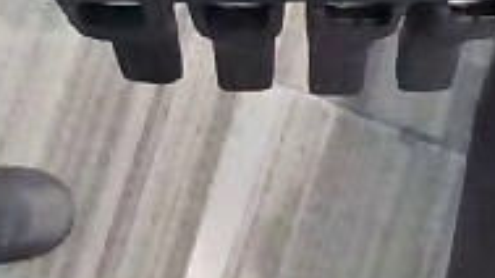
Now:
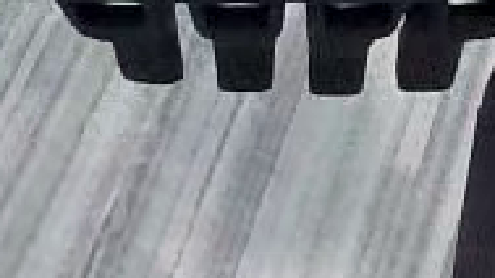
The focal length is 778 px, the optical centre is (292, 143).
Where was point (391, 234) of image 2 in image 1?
[89, 102]
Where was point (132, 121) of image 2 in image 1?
out of view
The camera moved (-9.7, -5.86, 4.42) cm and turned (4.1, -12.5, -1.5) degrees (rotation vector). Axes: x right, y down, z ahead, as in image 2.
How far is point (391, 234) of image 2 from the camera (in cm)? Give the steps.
Same point in image 1: (89, 102)
Lens distortion: small
With the camera's turn undone = (89, 102) rotated by (-4.1, 12.5, 1.5) degrees = (264, 155)
Parallax in x = 264 - 391 = -127 px
Pixels from centre = 264 - 292 = -28 px
Depth = (focal length · move right - pixels from centre · move ahead) / parallax = (778 · (-9.7) - (-28) · 4.42) / (-127) = (-7546.6 - (-123.76)) / (-127) = -7422.84 / (-127) = 58.4 cm
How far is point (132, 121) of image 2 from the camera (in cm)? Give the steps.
Same point in image 1: out of view, so can't triangulate
Depth ≈ 57.9 cm
